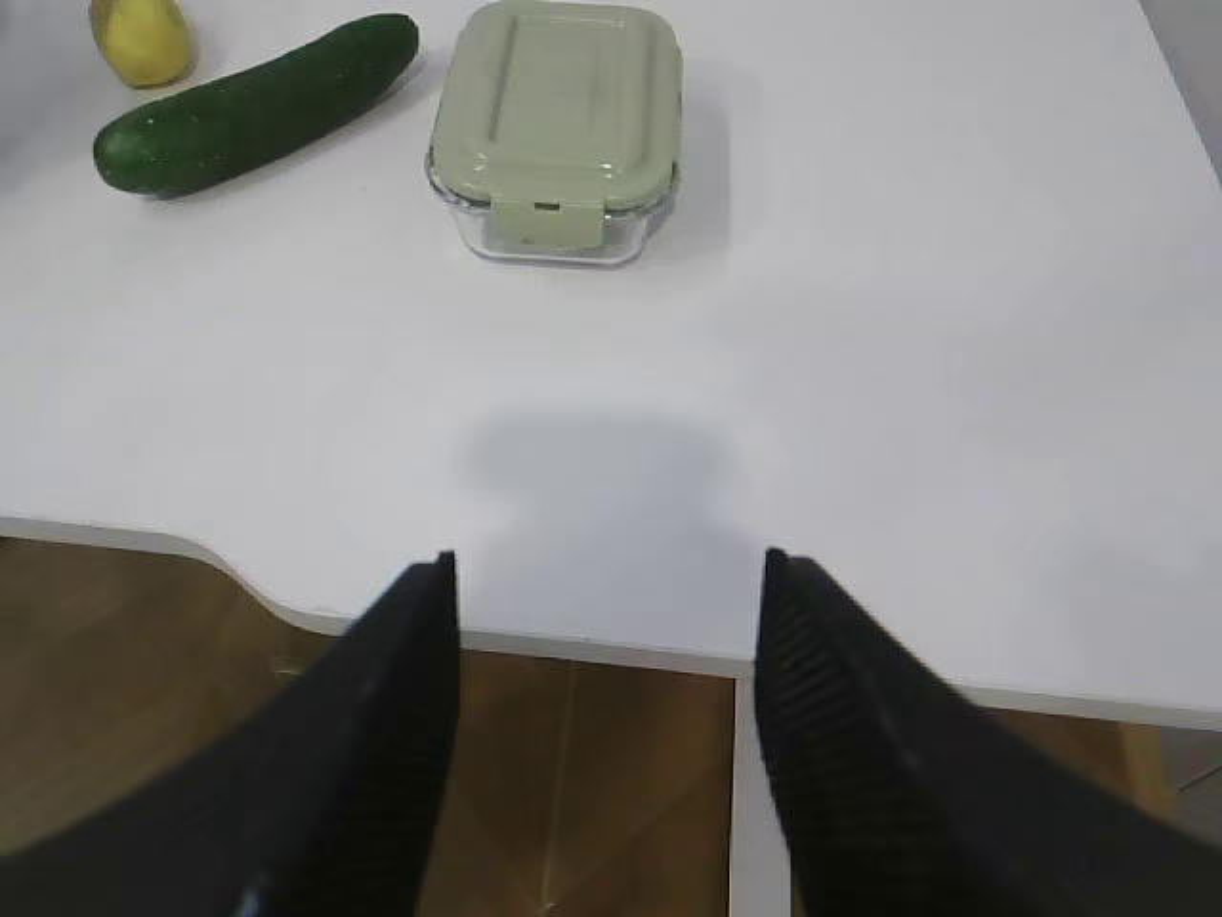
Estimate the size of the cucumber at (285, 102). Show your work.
True size ≈ 16.7 cm
Endpoints: (101, 176), (417, 50)
Size in pixels = sqrt((417 - 101)^2 + (176 - 50)^2) = 340 px
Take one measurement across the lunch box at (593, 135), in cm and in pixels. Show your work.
True size ≈ 10.3 cm
Endpoints: (434, 124), (680, 141)
Size in pixels = sqrt((680 - 434)^2 + (141 - 124)^2) = 247 px
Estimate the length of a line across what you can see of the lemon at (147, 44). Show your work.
True size ≈ 4.6 cm
Endpoints: (98, 44), (193, 44)
Size in pixels = 193 - 98 = 95 px
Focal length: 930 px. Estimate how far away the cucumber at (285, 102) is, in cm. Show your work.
Depth = focal length * true size / size in pixels = 930 * 16.7 / 340 = 45.7 cm
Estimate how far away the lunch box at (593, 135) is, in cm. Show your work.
Depth = focal length * true size / size in pixels = 930 * 10.3 / 247 = 38.8 cm
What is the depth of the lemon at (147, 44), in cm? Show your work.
Depth = focal length * true size / size in pixels = 930 * 4.6 / 95 = 45.0 cm
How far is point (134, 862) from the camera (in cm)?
6.1
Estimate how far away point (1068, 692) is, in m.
0.315
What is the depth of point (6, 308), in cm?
40.0
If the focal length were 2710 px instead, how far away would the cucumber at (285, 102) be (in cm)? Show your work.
Depth = focal length * true size / size in pixels = 2710 * 16.7 / 340 = 133.1 cm
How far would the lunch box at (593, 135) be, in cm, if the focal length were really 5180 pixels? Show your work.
Depth = focal length * true size / size in pixels = 5180 * 10.3 / 247 = 216.0 cm
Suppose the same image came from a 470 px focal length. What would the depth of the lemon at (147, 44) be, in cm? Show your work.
Depth = focal length * true size / size in pixels = 470 * 4.6 / 95 = 22.8 cm
